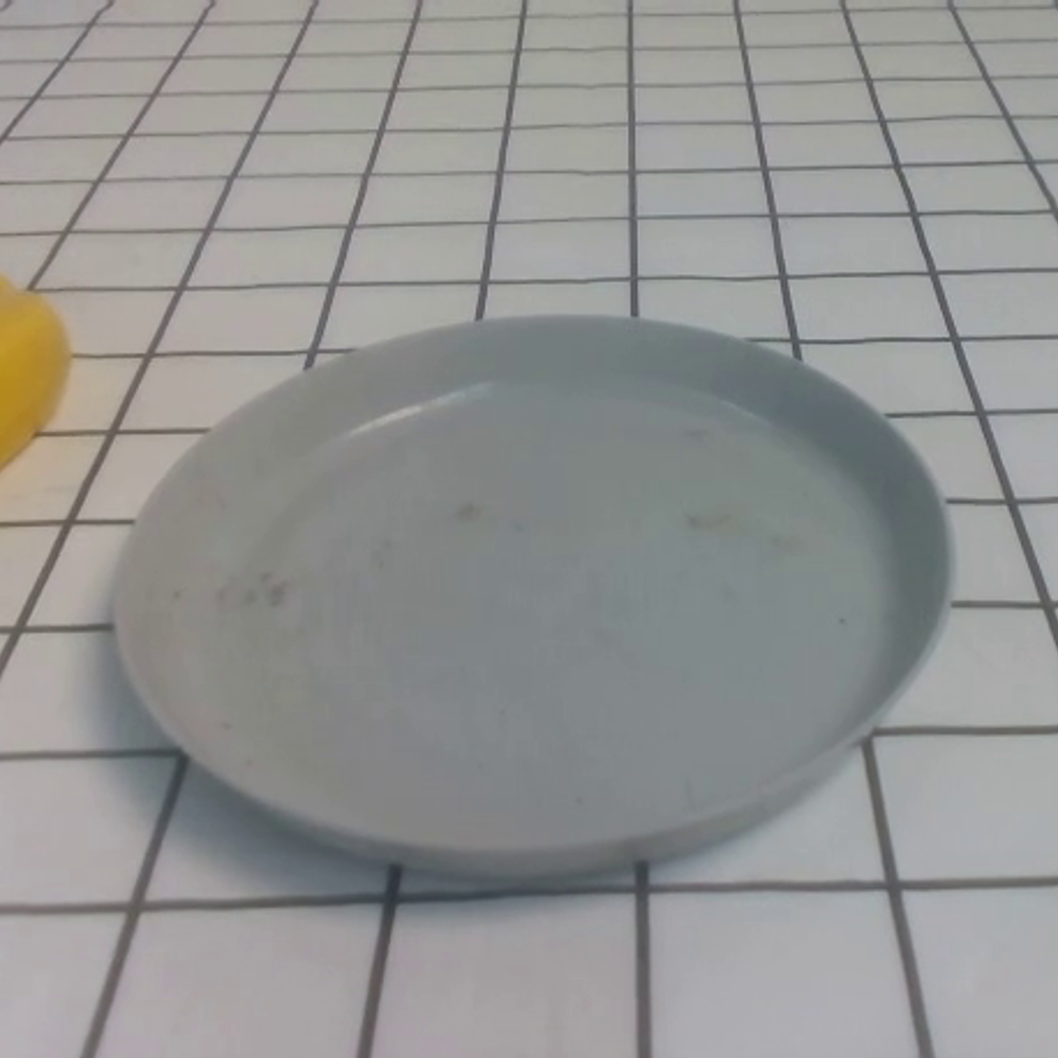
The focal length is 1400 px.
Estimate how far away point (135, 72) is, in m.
0.591
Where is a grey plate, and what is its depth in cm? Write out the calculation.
Position in the image: (530, 576)
Edge pixels: (112, 598), (950, 598)
Apparent span = 950 - 112 = 838 px
True span ~ 18.7 cm
Depth = focal length * true span / apparent span = 1400 * 18.7 / 838 = 31.2 cm
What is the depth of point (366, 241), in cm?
47.9
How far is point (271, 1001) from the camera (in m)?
0.260
